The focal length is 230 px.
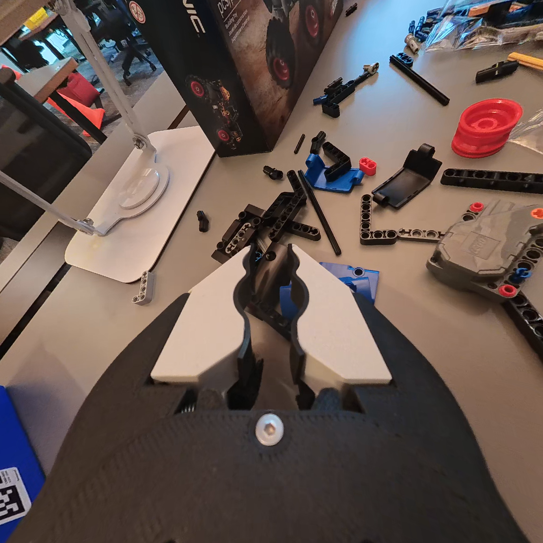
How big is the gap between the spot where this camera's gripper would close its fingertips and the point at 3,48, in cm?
630.4

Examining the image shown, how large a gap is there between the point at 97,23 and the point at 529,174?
15.493 ft

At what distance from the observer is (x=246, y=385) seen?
151 millimetres

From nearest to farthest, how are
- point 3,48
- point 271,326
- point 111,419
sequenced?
point 111,419
point 271,326
point 3,48

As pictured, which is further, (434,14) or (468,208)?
(434,14)

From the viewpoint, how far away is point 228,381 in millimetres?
71

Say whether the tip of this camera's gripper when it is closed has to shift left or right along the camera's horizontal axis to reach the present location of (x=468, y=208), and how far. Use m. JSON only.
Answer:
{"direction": "right", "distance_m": 0.115}

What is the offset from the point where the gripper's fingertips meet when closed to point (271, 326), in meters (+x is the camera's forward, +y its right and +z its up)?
(0.010, 0.000, -0.055)

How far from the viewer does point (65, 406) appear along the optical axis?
0.196 m

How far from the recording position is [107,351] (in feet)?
0.675

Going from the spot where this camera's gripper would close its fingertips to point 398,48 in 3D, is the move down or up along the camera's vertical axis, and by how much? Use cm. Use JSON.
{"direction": "up", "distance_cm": 21.6}

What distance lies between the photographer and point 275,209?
0.186m

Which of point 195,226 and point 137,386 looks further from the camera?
point 195,226

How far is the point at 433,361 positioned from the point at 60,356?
313mm

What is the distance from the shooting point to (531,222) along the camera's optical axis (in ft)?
0.366

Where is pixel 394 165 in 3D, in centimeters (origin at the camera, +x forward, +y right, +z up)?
(18.2, 9.8, 8.4)

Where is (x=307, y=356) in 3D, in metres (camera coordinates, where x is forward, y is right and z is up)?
(0.069, 0.011, -0.026)

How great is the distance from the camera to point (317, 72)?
26.9 cm

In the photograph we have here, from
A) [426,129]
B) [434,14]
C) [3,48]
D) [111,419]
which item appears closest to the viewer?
[111,419]

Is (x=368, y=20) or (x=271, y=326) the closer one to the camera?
(x=271, y=326)

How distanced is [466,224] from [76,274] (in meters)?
0.370

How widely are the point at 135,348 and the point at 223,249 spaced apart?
0.414ft

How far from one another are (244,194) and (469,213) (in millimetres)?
177

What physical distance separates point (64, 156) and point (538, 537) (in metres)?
1.453

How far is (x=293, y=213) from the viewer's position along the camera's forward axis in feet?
0.588

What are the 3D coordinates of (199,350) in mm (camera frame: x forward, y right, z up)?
(71, -22, -25)

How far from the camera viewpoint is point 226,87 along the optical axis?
0.190m
